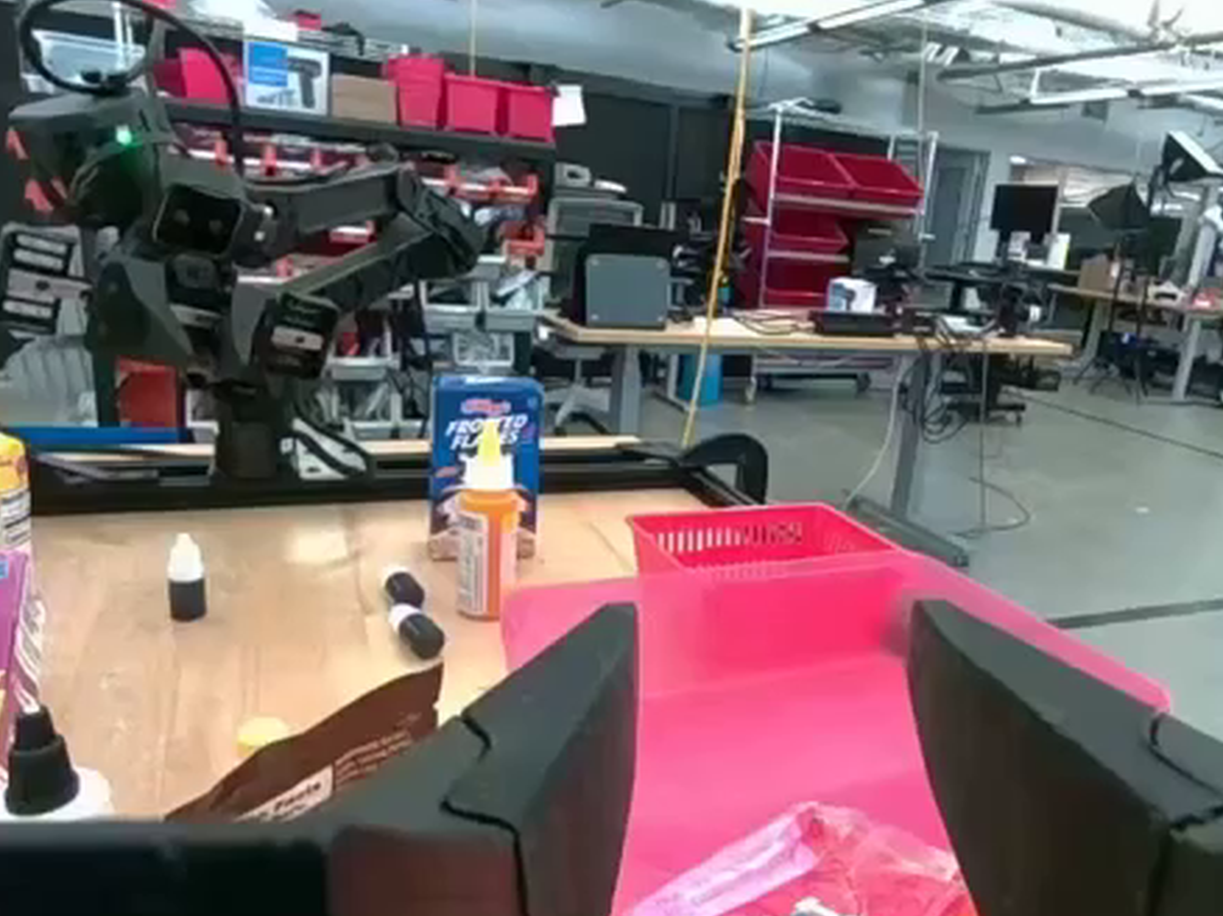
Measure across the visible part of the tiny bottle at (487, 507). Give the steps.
Real size ≈ 11.9 cm
Edges: (478, 618), (495, 421)
Size in the image = √((495 - 478)² + (618 - 421)²) = 198 px
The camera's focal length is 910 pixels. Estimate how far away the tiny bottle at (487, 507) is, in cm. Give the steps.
Depth = focal length · real size / size in the image = 910 · 11.9 / 198 = 54.7 cm
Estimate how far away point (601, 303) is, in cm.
234.5
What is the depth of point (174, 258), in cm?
53.9
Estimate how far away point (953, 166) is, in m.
5.609
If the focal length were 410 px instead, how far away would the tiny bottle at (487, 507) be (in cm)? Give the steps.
Depth = focal length · real size / size in the image = 410 · 11.9 / 198 = 24.6 cm
